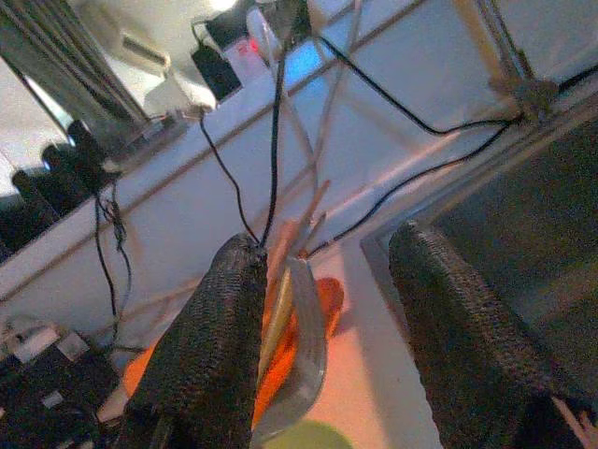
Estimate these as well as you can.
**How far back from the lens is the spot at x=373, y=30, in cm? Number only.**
44.3

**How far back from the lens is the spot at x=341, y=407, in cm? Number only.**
23.4

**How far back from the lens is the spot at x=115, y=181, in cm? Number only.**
49.3

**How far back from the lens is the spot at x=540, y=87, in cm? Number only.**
39.4

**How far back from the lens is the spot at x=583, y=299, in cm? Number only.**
40.2

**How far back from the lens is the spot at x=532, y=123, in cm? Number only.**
43.8

